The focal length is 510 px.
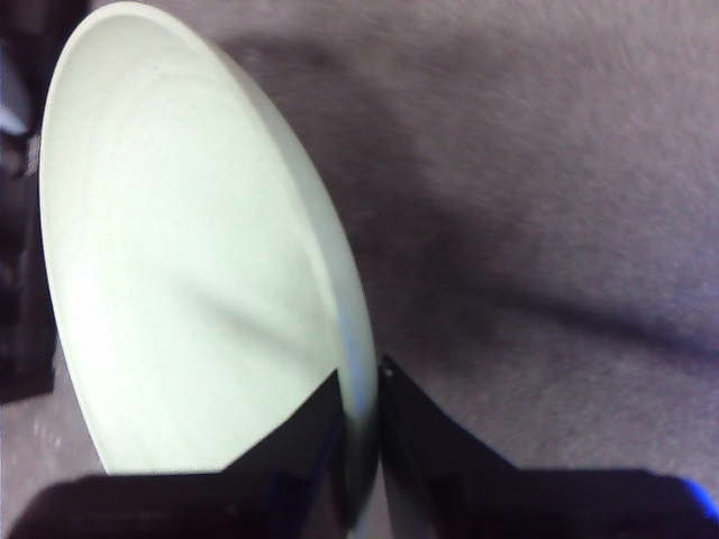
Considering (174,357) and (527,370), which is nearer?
(527,370)

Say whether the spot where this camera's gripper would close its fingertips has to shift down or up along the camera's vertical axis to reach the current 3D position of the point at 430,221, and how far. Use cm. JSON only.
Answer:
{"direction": "up", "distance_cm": 4.5}

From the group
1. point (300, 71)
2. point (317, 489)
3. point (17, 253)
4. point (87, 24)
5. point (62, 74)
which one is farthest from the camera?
point (17, 253)

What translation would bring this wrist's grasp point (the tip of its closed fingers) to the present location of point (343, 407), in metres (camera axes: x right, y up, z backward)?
(-0.005, 0.000, 0.031)

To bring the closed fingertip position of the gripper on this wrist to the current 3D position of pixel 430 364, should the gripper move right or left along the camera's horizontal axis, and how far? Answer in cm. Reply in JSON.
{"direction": "right", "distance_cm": 2.4}

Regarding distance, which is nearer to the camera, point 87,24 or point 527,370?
point 87,24

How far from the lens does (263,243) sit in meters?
0.16

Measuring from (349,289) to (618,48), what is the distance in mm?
125

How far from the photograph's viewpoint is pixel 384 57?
20.5cm

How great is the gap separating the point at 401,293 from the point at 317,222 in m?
0.11

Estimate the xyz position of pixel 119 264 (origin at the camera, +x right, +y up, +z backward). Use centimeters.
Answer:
(-10.5, 0.2, -21.8)

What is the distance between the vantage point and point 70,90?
179 mm

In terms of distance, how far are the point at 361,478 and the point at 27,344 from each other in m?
0.32

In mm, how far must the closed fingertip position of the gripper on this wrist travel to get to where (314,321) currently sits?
27

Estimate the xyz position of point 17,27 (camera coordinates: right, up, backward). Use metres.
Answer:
(-0.188, 0.131, -0.273)

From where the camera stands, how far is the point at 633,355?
0.527ft

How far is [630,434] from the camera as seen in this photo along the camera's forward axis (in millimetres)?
162

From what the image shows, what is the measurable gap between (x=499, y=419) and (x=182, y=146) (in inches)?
5.71

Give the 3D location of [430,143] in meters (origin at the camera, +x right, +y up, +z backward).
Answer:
(0.024, 0.048, -0.194)

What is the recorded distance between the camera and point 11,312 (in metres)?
0.33

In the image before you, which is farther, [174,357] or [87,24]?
[174,357]

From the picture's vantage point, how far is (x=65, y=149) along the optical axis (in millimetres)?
202

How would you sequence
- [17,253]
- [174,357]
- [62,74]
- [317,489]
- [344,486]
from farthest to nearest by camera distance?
[17,253] → [174,357] → [62,74] → [344,486] → [317,489]

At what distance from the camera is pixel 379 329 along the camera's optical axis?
8.28 inches

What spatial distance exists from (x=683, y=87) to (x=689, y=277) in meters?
0.06

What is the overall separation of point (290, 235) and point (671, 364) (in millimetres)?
121

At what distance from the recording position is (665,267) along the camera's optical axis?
0.15m
